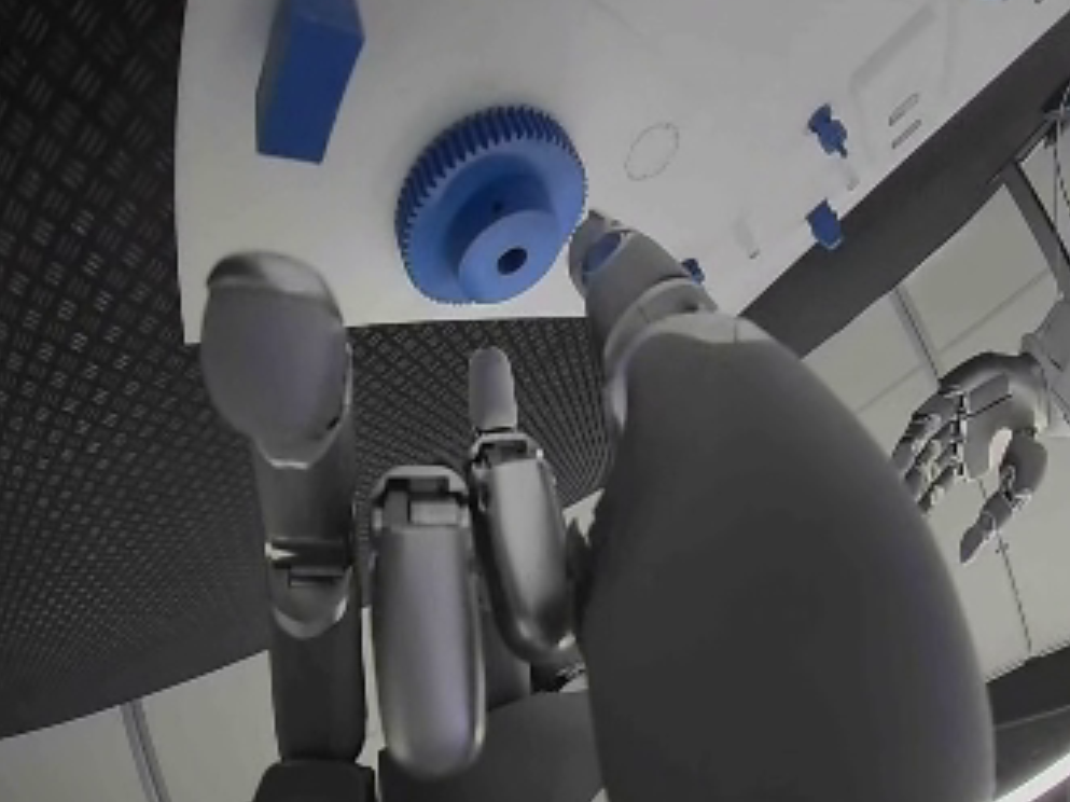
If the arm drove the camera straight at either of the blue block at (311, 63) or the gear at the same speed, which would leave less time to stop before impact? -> the blue block
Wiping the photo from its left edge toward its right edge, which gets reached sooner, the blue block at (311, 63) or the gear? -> the blue block
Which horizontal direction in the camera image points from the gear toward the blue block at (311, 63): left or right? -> left
